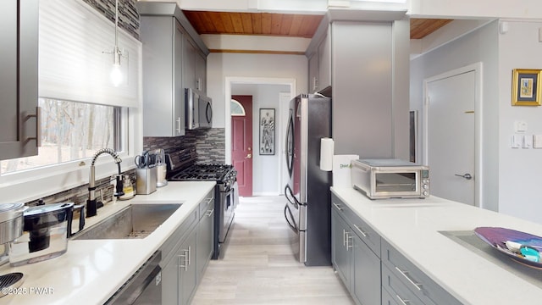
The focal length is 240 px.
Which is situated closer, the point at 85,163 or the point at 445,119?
the point at 85,163

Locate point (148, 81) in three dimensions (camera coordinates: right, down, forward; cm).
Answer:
(-118, -68, 234)

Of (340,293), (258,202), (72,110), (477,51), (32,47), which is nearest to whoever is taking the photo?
(32,47)

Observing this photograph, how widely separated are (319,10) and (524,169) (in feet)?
8.33

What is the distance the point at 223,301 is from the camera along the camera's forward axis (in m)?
1.99

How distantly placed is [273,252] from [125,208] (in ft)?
5.46

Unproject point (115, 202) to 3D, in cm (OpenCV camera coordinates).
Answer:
(-113, 37, 177)

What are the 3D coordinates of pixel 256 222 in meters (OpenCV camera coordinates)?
(-0.23, 1.06, 3.71)

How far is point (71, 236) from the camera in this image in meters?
1.20

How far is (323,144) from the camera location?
2273 millimetres

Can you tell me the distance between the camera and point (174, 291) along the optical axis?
1427 millimetres

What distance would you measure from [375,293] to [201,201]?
4.57 feet

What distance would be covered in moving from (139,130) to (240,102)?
3.12m

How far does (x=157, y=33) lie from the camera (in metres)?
2.32

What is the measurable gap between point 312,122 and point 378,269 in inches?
55.1

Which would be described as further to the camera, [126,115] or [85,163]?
[126,115]

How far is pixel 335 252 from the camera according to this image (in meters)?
2.25

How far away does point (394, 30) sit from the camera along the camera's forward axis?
2303 mm

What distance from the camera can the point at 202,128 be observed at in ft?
11.5

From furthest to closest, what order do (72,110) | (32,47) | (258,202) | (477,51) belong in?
(258,202)
(477,51)
(72,110)
(32,47)

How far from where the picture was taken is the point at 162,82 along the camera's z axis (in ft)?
7.69

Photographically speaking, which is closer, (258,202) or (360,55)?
(360,55)

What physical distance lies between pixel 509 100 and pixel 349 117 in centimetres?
159
